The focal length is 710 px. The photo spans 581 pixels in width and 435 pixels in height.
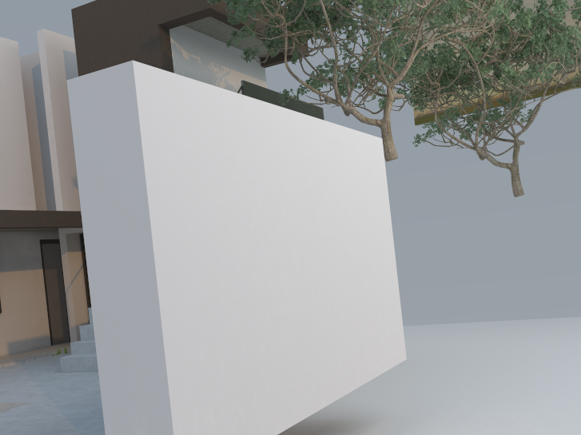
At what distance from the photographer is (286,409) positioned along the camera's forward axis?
16.2 ft

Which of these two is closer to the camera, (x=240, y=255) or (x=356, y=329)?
(x=240, y=255)

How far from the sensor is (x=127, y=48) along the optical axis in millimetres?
11567

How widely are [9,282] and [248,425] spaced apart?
9166 mm

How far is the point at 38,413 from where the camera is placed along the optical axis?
5780 mm

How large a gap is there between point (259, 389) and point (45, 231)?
9761 mm

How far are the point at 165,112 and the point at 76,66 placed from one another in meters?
10.3

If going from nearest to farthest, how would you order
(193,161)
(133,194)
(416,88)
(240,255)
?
(133,194), (193,161), (240,255), (416,88)

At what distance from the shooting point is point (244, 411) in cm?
441

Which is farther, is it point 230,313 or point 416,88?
point 416,88

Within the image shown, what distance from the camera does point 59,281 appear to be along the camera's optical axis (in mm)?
13455

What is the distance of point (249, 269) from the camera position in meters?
4.71

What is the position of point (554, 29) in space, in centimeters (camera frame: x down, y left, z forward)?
(-370, -520, 1461)

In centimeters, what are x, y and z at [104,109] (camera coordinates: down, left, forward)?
(-60, 104, 393)

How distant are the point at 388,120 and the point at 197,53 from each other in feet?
14.0

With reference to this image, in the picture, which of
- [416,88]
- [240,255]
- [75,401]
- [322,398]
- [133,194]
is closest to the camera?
[133,194]

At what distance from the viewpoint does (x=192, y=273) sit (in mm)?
4092

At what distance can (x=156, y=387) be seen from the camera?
149 inches

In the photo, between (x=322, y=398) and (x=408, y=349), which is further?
(x=408, y=349)

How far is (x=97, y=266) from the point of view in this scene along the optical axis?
3958 mm

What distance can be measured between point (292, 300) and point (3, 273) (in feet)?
28.3

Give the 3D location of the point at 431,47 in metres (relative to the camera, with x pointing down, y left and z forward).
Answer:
(-5.09, -4.19, 21.87)

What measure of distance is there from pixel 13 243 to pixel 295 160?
8611mm
